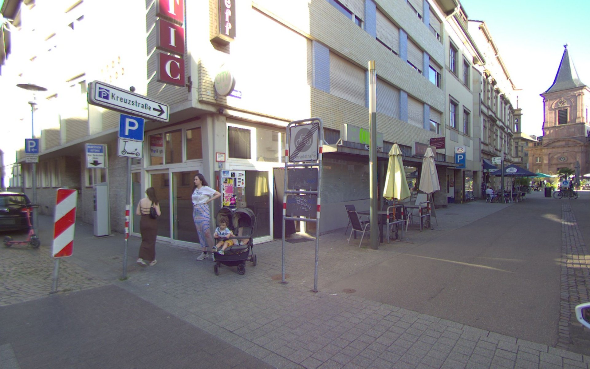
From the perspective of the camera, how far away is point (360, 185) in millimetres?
11661

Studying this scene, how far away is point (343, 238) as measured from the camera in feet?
27.4

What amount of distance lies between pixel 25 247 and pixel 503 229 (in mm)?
13845

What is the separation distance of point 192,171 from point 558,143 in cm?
8748

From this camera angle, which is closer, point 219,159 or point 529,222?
point 219,159

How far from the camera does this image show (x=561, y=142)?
68596mm

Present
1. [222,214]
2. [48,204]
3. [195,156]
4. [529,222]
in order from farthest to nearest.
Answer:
[529,222], [195,156], [222,214], [48,204]

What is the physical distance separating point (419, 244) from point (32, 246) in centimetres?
1020

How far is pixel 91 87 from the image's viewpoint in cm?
490

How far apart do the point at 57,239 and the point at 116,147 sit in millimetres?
1641

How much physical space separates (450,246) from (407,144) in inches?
344

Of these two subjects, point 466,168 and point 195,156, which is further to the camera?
point 466,168

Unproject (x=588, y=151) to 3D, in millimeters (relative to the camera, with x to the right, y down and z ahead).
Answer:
(63975, -7418, 66432)

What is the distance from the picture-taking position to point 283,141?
5.08 meters

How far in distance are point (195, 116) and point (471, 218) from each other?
1140cm

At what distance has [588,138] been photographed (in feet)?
217

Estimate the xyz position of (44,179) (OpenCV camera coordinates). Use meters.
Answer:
(-14.72, -0.41, 17.62)

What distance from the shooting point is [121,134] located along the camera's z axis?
5380 mm

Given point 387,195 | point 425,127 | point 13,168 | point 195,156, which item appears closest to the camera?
point 195,156

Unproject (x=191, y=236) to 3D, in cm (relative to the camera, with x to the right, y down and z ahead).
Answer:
(-310, 140, 885)

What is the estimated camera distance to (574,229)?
33.7ft

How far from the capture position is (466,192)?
75.7 ft

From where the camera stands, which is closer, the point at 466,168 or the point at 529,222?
the point at 529,222
